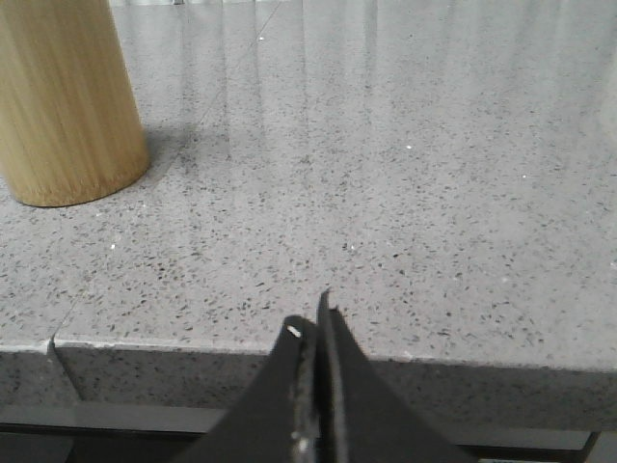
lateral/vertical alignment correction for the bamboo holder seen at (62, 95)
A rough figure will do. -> Left 5 inches and up 2 inches.
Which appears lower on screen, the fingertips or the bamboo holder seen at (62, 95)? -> The fingertips.
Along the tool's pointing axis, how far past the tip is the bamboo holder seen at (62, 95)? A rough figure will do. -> 6 inches.
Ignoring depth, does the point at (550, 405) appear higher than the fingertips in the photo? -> No.
